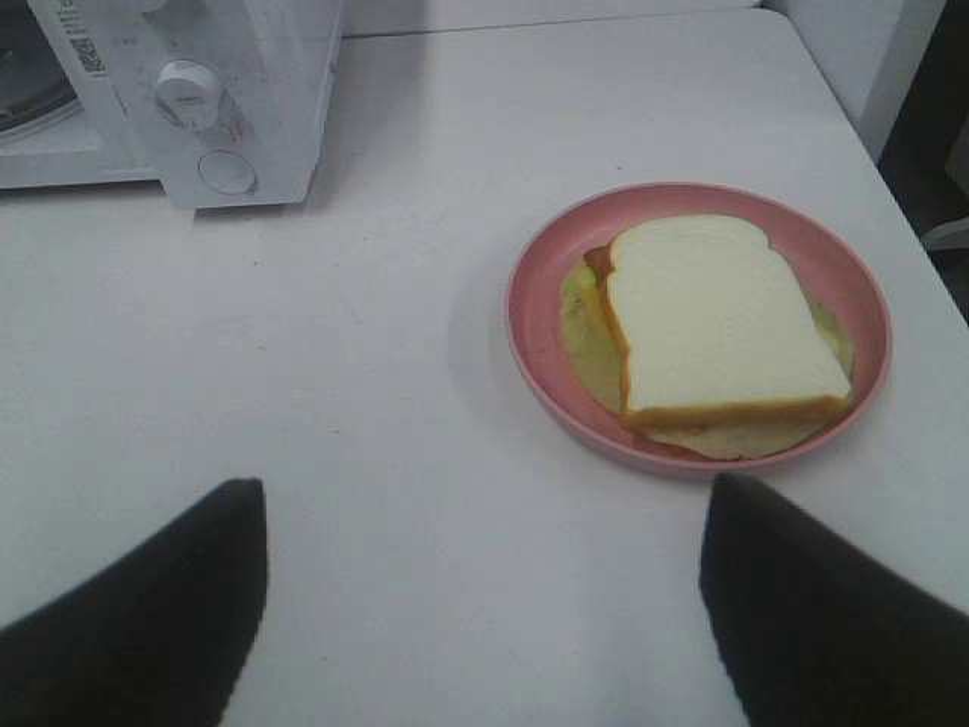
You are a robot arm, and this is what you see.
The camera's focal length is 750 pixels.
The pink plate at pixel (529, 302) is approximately 20 cm in width.
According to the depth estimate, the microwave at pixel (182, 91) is 44 cm from the camera.
